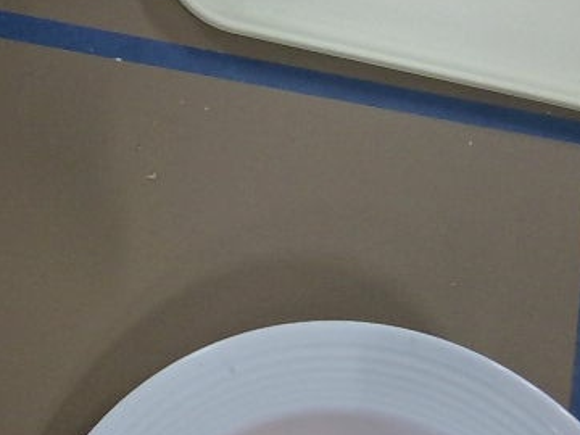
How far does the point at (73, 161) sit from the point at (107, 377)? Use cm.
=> That's roughly 8.2 cm.
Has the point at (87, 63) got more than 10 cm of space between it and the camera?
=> Yes.
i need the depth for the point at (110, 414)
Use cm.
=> Roughly 25.4 cm from the viewpoint.
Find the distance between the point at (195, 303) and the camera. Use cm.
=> Estimated at 28.5 cm.
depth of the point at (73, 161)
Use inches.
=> Close to 10.8 in.
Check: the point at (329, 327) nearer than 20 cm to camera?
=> No.
